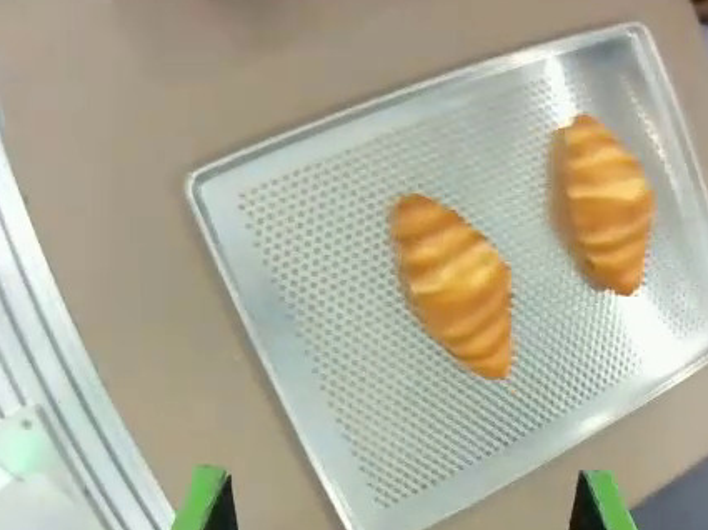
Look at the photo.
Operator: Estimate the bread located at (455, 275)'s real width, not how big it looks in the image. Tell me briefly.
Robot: 69 mm, roughly.
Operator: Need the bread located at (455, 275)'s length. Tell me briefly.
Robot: Maybe 146 mm.
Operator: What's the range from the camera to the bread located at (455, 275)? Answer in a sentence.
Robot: I'd say 400 mm.
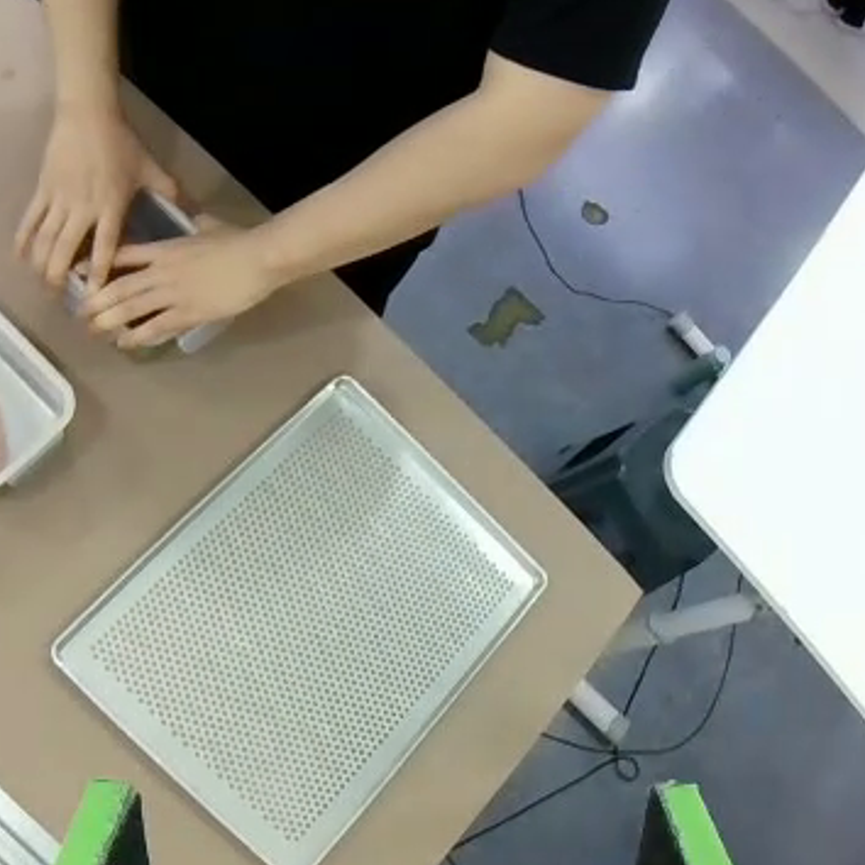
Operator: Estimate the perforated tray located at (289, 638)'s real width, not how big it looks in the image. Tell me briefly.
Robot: 402 mm, roughly.
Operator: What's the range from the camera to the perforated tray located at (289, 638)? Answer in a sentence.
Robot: I'd say 821 mm.
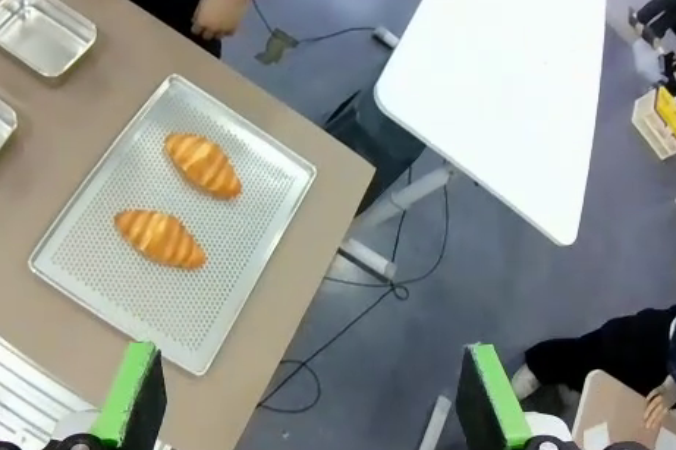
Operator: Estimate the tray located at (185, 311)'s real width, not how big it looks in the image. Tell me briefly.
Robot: 307 mm, roughly.
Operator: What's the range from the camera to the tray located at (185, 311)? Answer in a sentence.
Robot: I'd say 768 mm.
